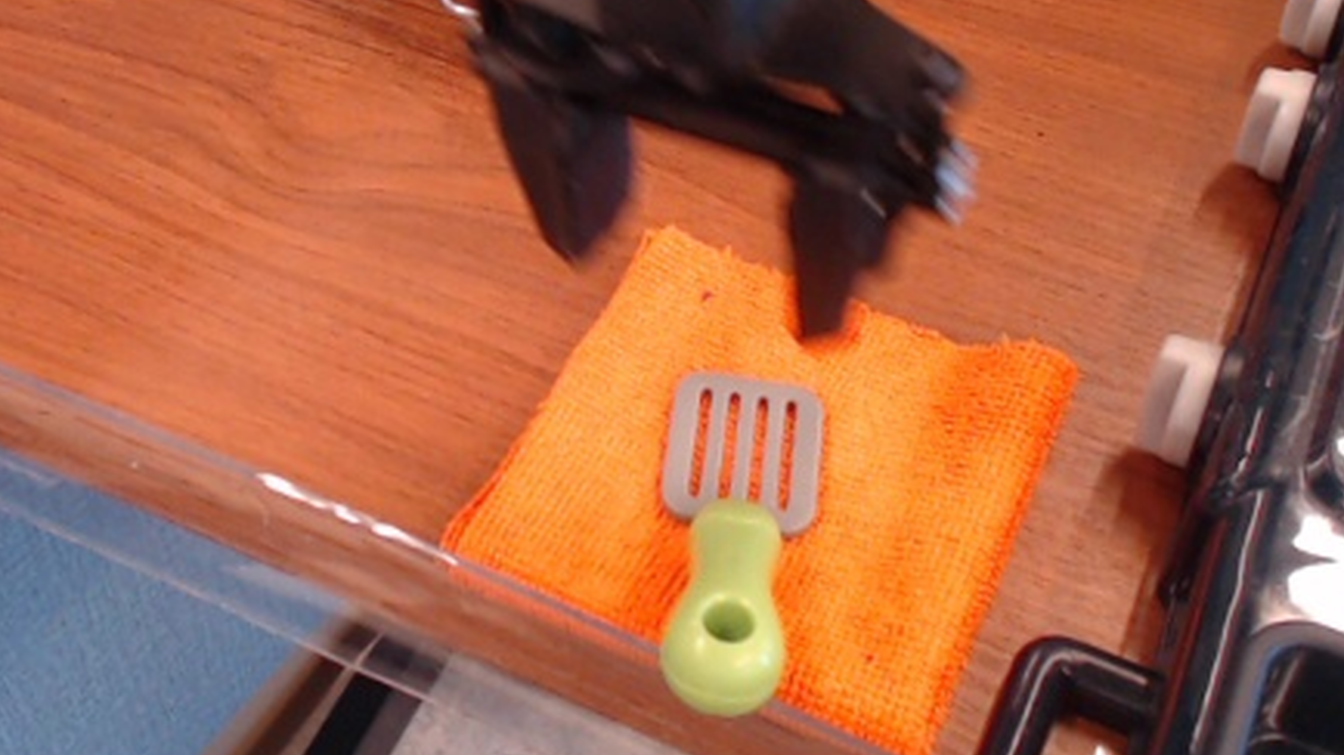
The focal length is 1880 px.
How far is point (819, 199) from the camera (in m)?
0.33
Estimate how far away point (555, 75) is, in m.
0.35
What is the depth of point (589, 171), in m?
0.38
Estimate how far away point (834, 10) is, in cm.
33.1
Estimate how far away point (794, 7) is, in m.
0.33
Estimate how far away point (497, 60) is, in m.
0.35
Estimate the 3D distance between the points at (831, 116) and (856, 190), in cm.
2.1
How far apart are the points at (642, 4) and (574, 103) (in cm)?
3.8
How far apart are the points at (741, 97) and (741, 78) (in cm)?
2.0
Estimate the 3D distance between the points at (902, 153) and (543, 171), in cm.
7.4
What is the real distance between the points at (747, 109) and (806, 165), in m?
0.02
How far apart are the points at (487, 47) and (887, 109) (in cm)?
8.2
